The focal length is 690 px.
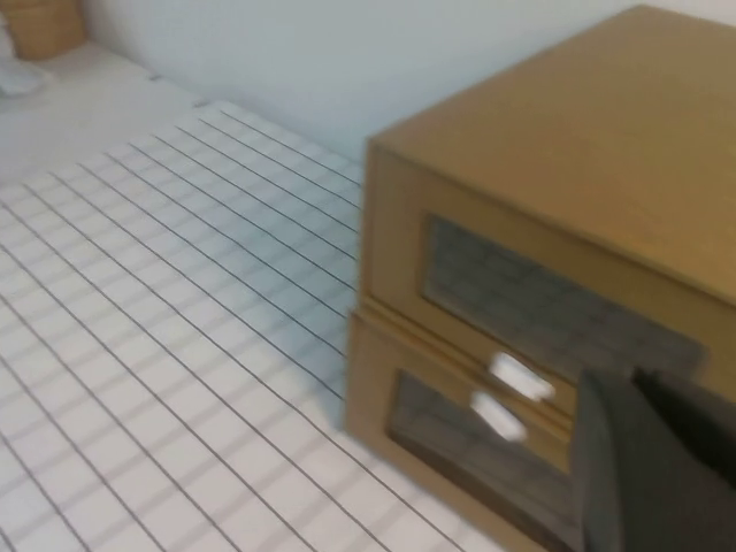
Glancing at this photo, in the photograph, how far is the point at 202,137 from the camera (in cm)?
105.7

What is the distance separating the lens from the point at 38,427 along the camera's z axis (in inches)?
24.34

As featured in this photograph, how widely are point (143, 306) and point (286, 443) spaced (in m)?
0.25

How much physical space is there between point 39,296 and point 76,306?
4.7 centimetres

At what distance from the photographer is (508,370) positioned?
17.36 inches

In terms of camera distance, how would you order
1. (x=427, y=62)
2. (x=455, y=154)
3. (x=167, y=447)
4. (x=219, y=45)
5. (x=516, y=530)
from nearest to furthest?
(x=455, y=154), (x=516, y=530), (x=167, y=447), (x=427, y=62), (x=219, y=45)

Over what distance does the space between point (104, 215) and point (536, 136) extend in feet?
2.05

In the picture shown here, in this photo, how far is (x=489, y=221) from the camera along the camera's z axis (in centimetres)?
40.0

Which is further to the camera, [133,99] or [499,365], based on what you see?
[133,99]

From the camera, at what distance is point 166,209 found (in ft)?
2.94

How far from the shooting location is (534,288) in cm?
41.8

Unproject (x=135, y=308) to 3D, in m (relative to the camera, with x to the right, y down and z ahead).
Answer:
(-0.239, 0.027, 0.744)

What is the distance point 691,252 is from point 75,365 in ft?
1.83

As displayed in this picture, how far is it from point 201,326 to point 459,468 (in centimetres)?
32.3

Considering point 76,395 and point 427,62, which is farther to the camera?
point 427,62

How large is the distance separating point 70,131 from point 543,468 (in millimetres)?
901

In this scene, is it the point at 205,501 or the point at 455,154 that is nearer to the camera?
the point at 455,154

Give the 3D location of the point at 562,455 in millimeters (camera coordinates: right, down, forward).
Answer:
(129, 109, 441)

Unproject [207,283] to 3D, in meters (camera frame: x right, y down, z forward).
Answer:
(-0.169, 0.000, 0.779)

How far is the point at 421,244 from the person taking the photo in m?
0.45

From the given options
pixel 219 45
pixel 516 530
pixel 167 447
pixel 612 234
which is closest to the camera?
pixel 612 234

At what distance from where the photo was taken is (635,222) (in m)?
0.36

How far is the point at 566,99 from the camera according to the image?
47.8 cm
